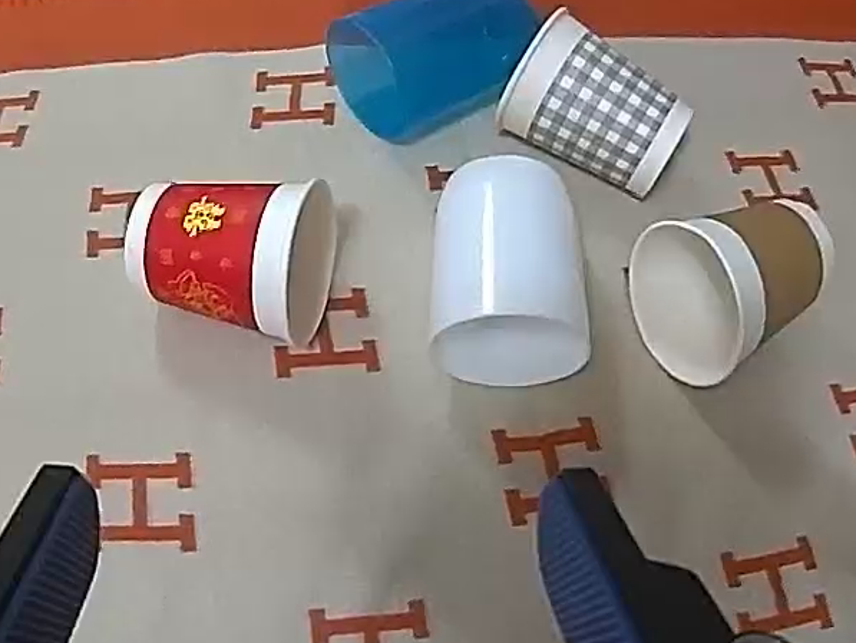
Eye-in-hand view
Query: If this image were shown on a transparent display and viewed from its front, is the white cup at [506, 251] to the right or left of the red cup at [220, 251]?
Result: Right.
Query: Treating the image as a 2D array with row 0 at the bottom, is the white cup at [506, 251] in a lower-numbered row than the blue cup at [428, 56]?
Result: Yes.
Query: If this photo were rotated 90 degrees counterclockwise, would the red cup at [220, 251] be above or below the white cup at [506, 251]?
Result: Below.
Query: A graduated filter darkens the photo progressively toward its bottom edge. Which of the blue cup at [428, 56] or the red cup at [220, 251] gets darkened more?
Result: The red cup.
